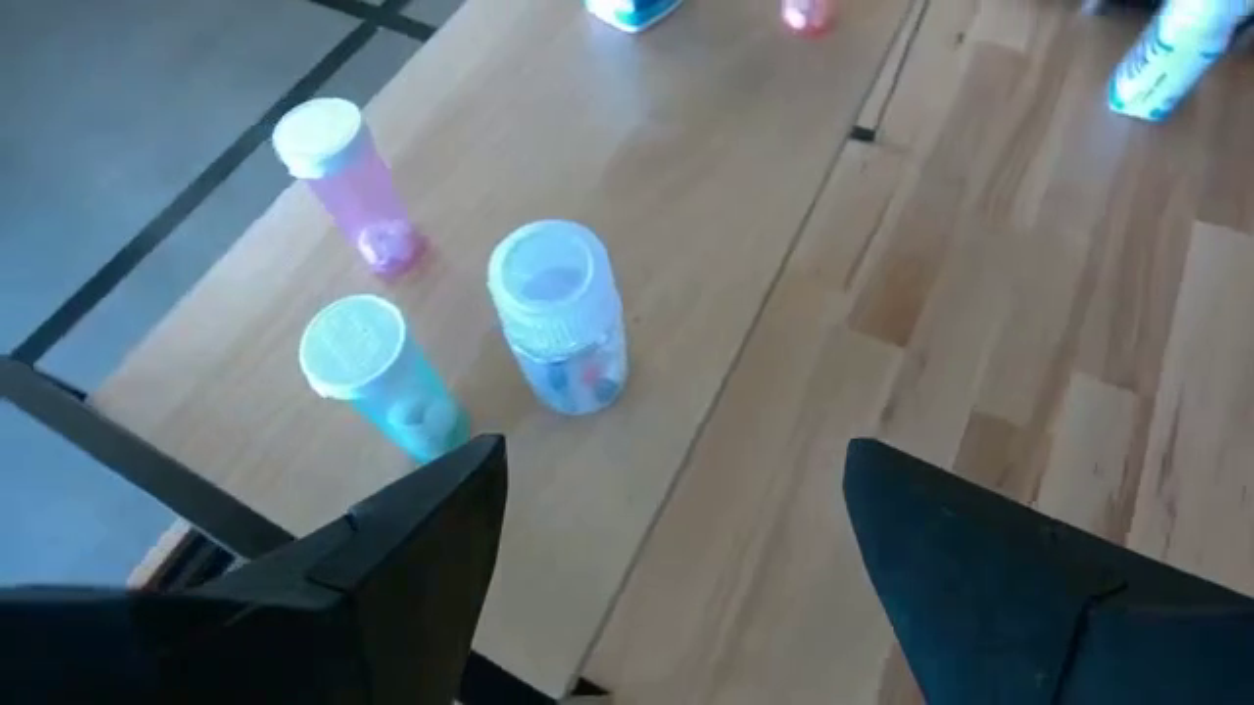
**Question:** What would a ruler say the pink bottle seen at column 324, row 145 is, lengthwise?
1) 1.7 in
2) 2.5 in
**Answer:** 2

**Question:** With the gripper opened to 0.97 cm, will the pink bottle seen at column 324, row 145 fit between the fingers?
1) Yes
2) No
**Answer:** 2

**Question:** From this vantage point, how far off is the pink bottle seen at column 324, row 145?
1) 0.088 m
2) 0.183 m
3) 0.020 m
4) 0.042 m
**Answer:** 2

